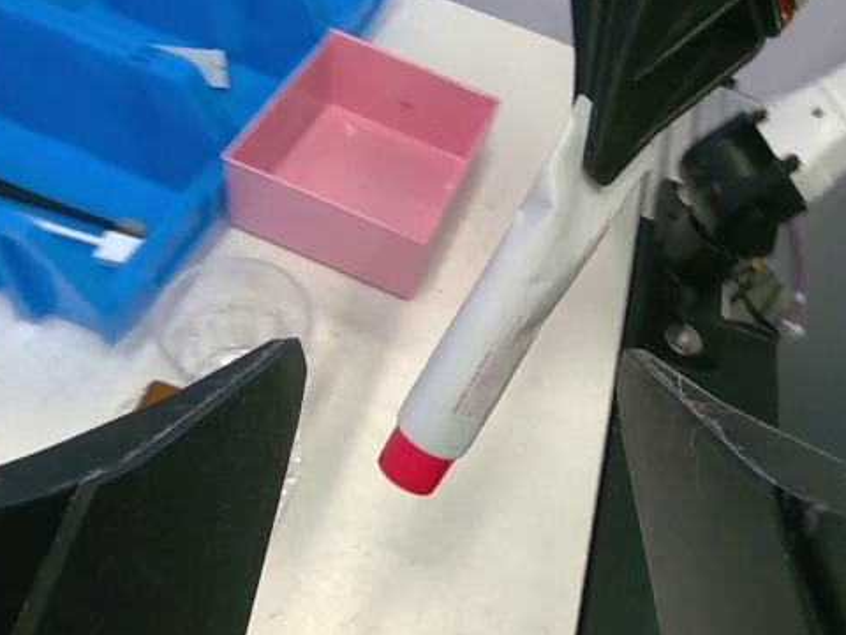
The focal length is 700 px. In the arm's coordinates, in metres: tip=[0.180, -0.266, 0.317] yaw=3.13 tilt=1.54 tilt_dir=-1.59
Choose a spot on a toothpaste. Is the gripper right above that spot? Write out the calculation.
Toothpaste: at (564, 216)
Going straight down, the gripper lands at: (342, 632)
Error right in the image ~ 0.043 m
Error up in the image ~ 0.088 m
Image right, in the arm's axes = (cos(yaw), sin(yaw)) = (cos(3.13), sin(3.13)) = (-1.000, 0.012)
Image up, in the arm's axes = (-sin(yaw), cos(yaw)) = (-0.012, -1.000)
Move = error right * image right + error up * image up = 0.043 * (-1.000, 0.012) + 0.088 * (-0.012, -1.000) = (-0.044, -0.087) m
Goal = tip + move = (0.180, -0.266) + (-0.044, -0.087) = (0.136, -0.353) m
Distance to move = sqrt((-0.044)**2 + (-0.087)**2) = 0.097 m
Lined up (within 0.02 m)? 0.097 >= 0.02, so no
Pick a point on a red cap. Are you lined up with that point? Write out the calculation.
Red cap: at (408, 466)
Going straight down, the gripper lands at: (342, 632)
Error right in the image ~ 0.006 m
Error up in the image ~ 0.025 m
Image right, in the arm's axes = (cos(yaw), sin(yaw)) = (cos(3.13), sin(3.13)) = (-1.000, 0.012)
Image up, in the arm's axes = (-sin(yaw), cos(yaw)) = (-0.012, -1.000)
Move = error right * image right + error up * image up = 0.006 * (-1.000, 0.012) + 0.025 * (-0.012, -1.000) = (-0.006, -0.025) m
Goal = tip + move = (0.180, -0.266) + (-0.006, -0.025) = (0.174, -0.291) m
Distance to move = sqrt((-0.006)**2 + (-0.025)**2) = 0.026 m
Lined up (within 0.02 m)? 0.026 >= 0.02, so no
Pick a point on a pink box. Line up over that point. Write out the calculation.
Pink box: at (346, 171)
Going straight down, the gripper lands at: (342, 632)
Error right in the image ~ -0.046 m
Error up in the image ~ 0.340 m
Image right, in the arm's axes = (cos(yaw), sin(yaw)) = (cos(3.13), sin(3.13)) = (-1.000, 0.012)
Image up, in the arm's axes = (-sin(yaw), cos(yaw)) = (-0.012, -1.000)
Move = error right * image right + error up * image up = -0.046 * (-1.000, 0.012) + 0.340 * (-0.012, -1.000) = (0.042, -0.341) m
Goal = tip + move = (0.180, -0.266) + (0.042, -0.341) = (0.222, -0.607) m
Distance to move = sqrt(0.042**2 + (-0.341)**2) = 0.344 m
Lined up before the move (within 0.02 m)? 0.344 >= 0.02, so no
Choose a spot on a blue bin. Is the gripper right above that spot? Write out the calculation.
Blue bin: at (99, 122)
Going straight down, the gripper lands at: (342, 632)
Error right in the image ~ -0.220 m
Error up in the image ~ 0.303 m
Image right, in the arm's axes = (cos(yaw), sin(yaw)) = (cos(3.13), sin(3.13)) = (-1.000, 0.012)
Image up, in the arm's axes = (-sin(yaw), cos(yaw)) = (-0.012, -1.000)
Move = error right * image right + error up * image up = -0.220 * (-1.000, 0.012) + 0.303 * (-0.012, -1.000) = (0.216, -0.306) m
Goal = tip + move = (0.180, -0.266) + (0.216, -0.306) = (0.396, -0.572) m
Distance to move = sqrt(0.216**2 + (-0.306)**2) = 0.375 m
Lined up (within 0.02 m)? 0.375 >= 0.02, so no
